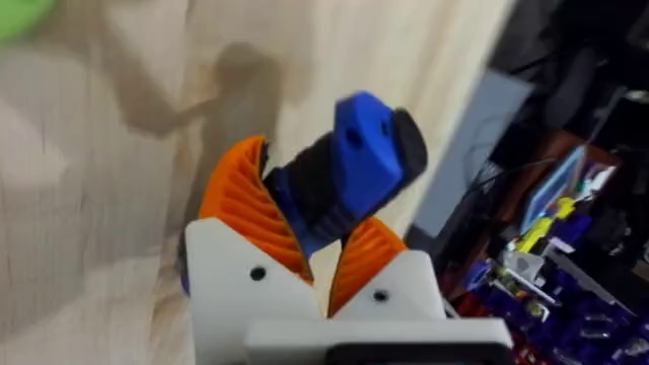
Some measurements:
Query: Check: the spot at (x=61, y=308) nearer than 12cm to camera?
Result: No
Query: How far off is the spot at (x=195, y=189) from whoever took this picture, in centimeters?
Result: 25cm
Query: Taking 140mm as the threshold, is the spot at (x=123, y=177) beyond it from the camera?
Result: Yes
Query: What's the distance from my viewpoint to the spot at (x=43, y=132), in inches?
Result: 7in
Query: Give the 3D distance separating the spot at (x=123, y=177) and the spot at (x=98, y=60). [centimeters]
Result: 7cm
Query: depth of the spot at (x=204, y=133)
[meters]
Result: 0.23m
